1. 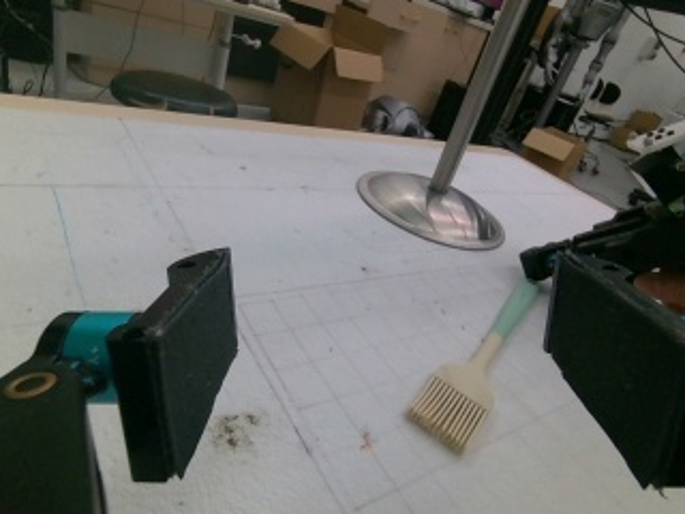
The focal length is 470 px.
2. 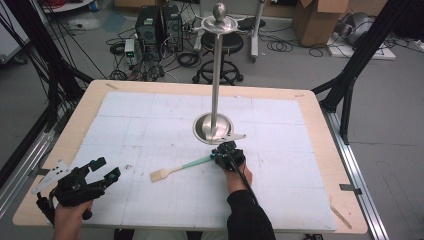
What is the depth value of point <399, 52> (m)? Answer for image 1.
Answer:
3.01 metres
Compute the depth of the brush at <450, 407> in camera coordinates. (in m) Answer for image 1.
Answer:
0.23 metres
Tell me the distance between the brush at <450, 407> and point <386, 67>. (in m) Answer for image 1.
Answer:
3.07 metres
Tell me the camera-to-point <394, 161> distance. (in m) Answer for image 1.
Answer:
0.54 metres
